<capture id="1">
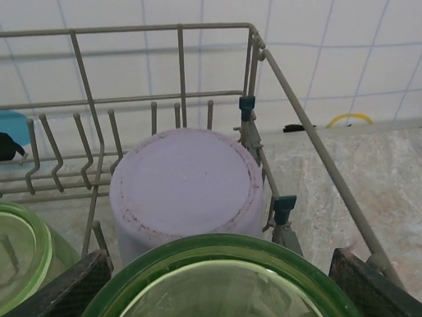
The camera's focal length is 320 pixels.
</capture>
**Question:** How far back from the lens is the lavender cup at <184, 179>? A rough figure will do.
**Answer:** It's about 13 cm away.

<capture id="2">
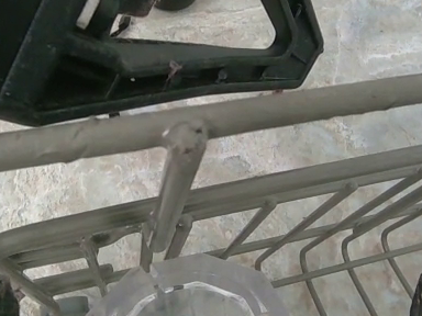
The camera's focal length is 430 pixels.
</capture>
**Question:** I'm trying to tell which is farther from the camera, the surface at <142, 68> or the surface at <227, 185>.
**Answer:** That would be the surface at <227, 185>.

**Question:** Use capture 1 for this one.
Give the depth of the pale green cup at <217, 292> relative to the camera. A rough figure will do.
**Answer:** 8 cm from the camera.

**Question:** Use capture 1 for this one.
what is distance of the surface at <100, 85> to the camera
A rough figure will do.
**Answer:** Estimated at 37 cm.

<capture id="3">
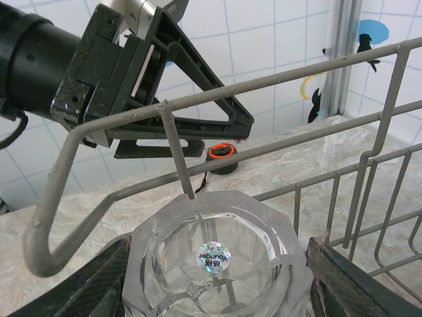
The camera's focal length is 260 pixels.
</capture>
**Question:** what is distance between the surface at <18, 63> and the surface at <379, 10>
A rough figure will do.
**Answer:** Looks like 55 cm.

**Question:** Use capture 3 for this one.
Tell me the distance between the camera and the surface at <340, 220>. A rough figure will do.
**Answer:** Estimated at 34 cm.

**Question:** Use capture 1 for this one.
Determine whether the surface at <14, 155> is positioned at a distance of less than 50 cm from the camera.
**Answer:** Yes.

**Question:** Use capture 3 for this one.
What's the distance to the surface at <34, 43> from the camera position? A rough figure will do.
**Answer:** 14 cm, roughly.

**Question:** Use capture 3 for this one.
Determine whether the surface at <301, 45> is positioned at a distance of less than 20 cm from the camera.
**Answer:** No.

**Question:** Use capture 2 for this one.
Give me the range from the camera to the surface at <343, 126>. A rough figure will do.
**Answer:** Around 36 cm.

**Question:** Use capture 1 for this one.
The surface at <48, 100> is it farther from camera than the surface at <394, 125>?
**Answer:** No.

